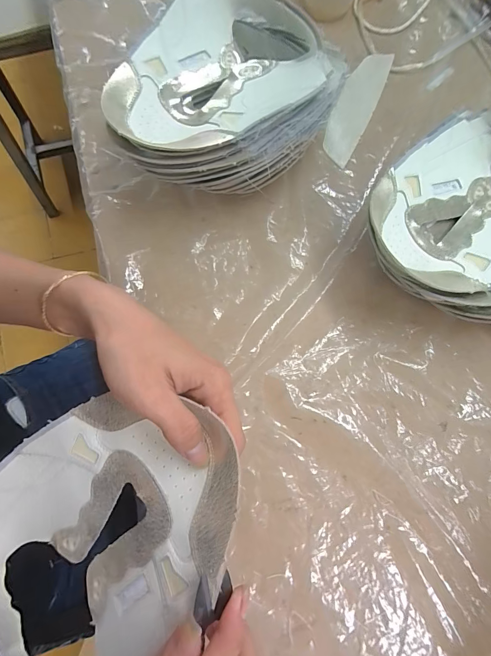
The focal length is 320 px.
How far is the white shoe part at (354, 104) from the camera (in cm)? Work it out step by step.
Opposite edges: (390, 53), (337, 165)
Physical size ~ 14.9 cm
Size in pixels = sqrt((390 - 337)**2 + (165 - 53)**2) = 124 px
Depth = focal length * physical size / size in pixels = 320 * 14.9 / 124 = 38.5 cm
